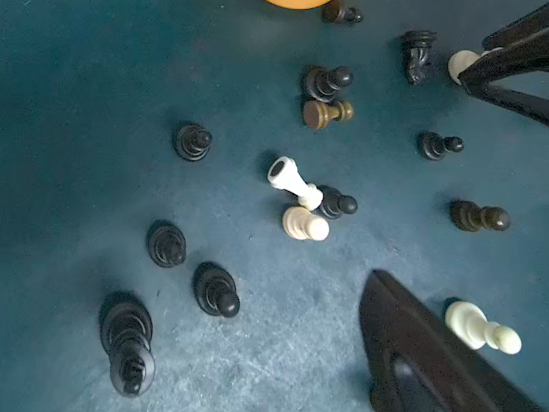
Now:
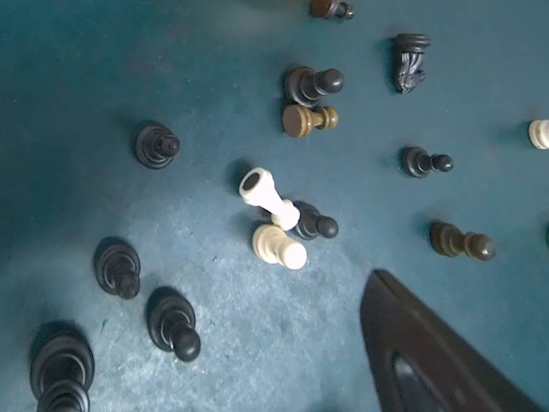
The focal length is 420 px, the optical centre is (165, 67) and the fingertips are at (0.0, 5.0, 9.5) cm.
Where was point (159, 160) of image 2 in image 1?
[196, 153]
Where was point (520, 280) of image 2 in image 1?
[546, 253]
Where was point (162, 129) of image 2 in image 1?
[197, 127]
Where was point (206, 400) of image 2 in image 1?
[250, 360]
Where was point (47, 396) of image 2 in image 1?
[116, 342]
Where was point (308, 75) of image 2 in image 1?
[322, 74]
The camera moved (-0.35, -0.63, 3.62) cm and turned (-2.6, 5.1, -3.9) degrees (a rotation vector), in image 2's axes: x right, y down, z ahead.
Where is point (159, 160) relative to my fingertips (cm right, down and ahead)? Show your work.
Match in image 1: (196, 153)
Lens distortion: small
With the camera's turn undone = (196, 153) rotated by (2.6, -5.1, 3.9) degrees = (153, 134)
Disparity in y = 134 - 160 = -26 px
Pixels from centre = 134 - 67 = 67 px
Depth = (focal length * move down - pixels from centre * move ahead) / disparity = (420 * (-0.63) - 67 * 3.62) / (-26) = (-264.6 - 242.54) / (-26) = -507.14 / (-26) = 19.5 cm
Right of the camera ~ -0.3 cm
Down from the camera ~ 4.0 cm
Offset = (right, down, depth) - fingertips = (-0.3, 4.0, 19.5) - (0.0, 5.0, 9.5) = (-0.3, -1.0, 10.0) cm
Between the fingers? no
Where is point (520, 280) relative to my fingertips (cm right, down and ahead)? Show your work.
Match in image 1: (546, 253)
Lens distortion: small
With the camera's turn undone = (546, 253) rotated by (2.6, -5.1, 3.9) degrees = (465, 241)
Disparity in x = 465 - 520 = -55 px
Pixels from centre = 465 - 165 = 300 px
Depth = (focal length * move right - pixels from centre * move ahead) / disparity = (420 * (-0.35) - 300 * 3.62) / (-55) = (-147 - 1086) / (-55) = -1233 / (-55) = 22.4 cm
Right of the camera ~ 19.0 cm
Down from the camera ~ 10.7 cm
Offset = (right, down, depth) - fingertips = (19.0, 10.7, 22.4) - (0.0, 5.0, 9.5) = (19.0, 5.7, 12.9) cm
Between the fingers? no
